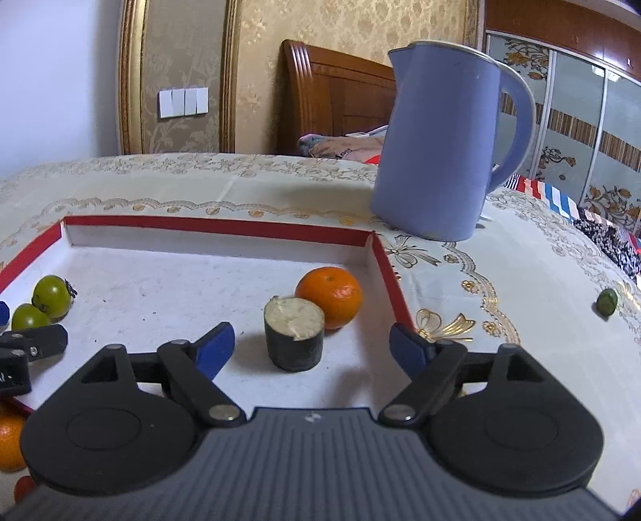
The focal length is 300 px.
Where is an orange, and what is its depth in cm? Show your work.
Location: (329, 297)
Edge pixels: (310, 271), (353, 318)
Span in pixels = sqrt((353 - 310)^2 + (318 - 271)^2) = 64 px
Actual span ≈ 4.2 cm
Depth = focal length * actual span / span in pixels = 300 * 4.2 / 64 = 19.7 cm
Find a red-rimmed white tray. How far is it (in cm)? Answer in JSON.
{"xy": [224, 227], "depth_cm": 24.9}
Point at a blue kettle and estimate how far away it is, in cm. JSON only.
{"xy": [445, 140], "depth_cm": 29.1}
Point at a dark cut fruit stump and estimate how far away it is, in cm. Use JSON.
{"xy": [295, 339], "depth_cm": 15.0}
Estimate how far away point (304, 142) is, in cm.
108.8
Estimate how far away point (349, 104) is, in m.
1.269
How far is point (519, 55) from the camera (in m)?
2.172
